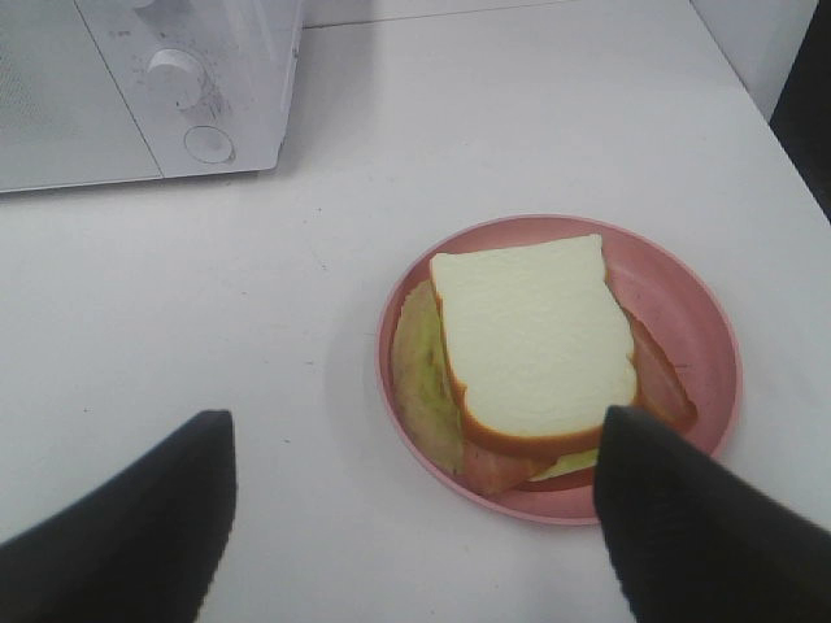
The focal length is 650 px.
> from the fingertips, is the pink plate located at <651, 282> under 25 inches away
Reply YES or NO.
YES.
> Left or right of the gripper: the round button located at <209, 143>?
Left.
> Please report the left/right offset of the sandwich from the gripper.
2.4 inches to the right.
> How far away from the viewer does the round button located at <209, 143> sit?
19.8 inches.
